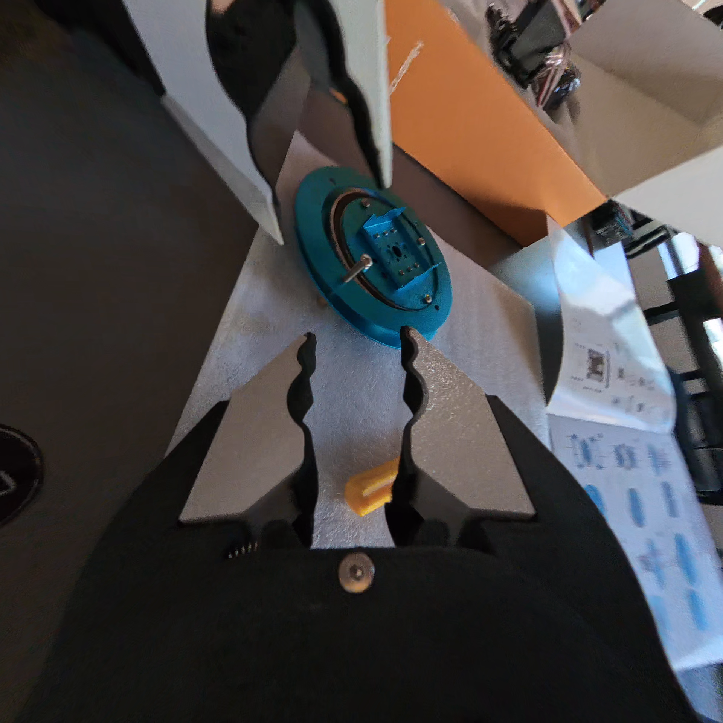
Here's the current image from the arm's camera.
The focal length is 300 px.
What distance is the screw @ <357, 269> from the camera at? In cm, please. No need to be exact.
About 15 cm.
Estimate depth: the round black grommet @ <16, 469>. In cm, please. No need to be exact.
Roughly 10 cm.
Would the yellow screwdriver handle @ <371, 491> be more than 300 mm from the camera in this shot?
No.
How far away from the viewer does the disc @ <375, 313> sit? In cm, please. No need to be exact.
About 16 cm from the camera.
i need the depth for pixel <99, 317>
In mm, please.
About 121 mm from the camera.
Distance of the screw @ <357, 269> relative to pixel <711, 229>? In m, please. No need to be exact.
My estimate is 0.42 m.
